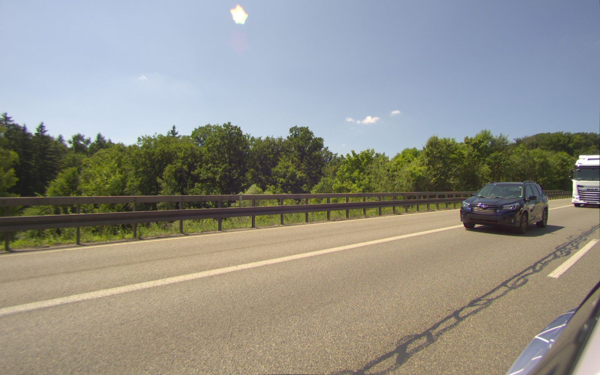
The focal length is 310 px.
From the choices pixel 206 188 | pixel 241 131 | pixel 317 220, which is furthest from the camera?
pixel 241 131

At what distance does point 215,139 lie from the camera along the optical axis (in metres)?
56.2

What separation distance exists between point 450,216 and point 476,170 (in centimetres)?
3728

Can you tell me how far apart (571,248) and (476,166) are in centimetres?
4419

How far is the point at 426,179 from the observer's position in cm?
3114

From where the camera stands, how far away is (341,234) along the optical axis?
9419mm

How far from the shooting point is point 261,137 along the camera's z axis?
71830 mm

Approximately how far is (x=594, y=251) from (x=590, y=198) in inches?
866

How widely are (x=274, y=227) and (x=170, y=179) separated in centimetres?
4722

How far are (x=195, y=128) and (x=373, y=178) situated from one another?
194 ft

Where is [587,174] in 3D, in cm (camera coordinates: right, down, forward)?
(2286, -68, 2436)

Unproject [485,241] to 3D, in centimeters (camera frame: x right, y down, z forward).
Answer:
(516, 151, 845)

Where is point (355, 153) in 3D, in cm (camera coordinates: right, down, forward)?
(682, -333, 3548)

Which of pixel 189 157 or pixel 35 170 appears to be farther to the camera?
pixel 35 170

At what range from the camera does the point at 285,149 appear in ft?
234

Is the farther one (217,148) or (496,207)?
(217,148)

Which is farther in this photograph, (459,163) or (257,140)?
(257,140)

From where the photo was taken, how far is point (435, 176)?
34.2m

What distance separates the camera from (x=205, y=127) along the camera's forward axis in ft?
261

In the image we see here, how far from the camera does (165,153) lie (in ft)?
199

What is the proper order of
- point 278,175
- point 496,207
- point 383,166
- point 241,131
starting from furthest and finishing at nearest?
point 278,175, point 241,131, point 383,166, point 496,207

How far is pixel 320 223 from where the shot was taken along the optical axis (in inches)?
473

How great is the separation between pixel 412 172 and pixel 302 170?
137ft
